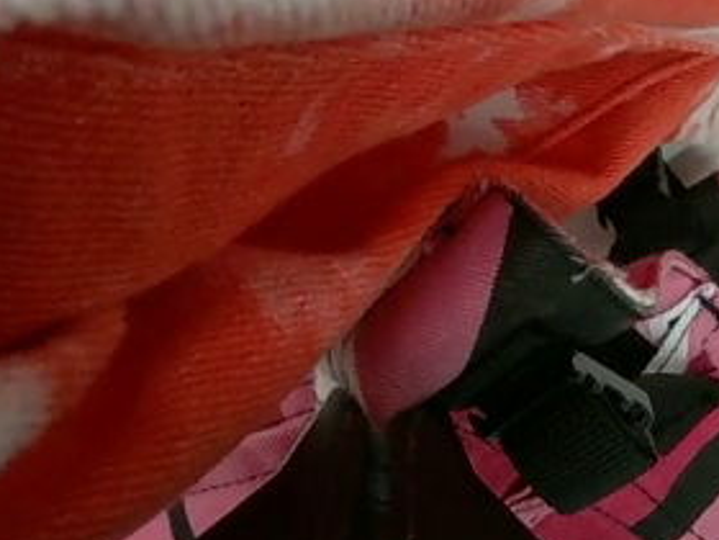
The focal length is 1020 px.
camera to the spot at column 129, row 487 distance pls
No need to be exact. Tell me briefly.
Looks like 83mm.

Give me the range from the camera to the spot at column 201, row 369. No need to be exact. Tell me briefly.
Estimated at 88mm.

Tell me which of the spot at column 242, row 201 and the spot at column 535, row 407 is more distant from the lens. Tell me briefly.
The spot at column 535, row 407, by depth.

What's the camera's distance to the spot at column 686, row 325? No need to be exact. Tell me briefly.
144mm.

